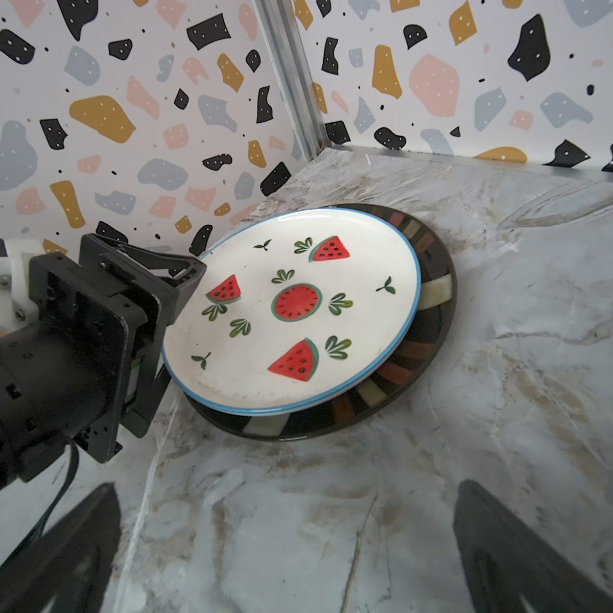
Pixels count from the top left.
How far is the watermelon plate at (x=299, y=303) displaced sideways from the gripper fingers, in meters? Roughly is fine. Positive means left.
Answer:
-0.01
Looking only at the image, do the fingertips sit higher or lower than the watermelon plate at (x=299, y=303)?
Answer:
Lower
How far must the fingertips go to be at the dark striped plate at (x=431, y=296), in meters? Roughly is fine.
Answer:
0.18
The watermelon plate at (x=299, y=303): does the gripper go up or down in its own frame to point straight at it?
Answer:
down
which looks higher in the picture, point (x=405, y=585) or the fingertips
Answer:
The fingertips
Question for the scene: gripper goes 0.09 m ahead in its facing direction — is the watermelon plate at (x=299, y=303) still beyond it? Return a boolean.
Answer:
True
